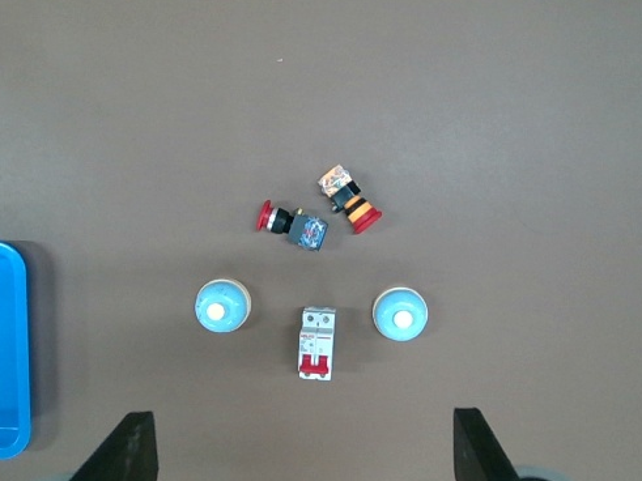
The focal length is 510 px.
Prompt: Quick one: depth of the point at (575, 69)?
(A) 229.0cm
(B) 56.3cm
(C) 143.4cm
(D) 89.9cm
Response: B

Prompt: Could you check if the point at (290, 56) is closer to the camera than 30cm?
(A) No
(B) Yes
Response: A

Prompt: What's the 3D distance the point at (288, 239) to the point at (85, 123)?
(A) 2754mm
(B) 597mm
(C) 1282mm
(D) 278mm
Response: D

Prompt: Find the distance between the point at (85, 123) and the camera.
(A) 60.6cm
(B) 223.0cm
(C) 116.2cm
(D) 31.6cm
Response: A

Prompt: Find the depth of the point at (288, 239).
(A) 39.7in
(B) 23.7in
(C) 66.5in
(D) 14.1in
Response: B

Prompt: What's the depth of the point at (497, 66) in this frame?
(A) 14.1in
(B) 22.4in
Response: B

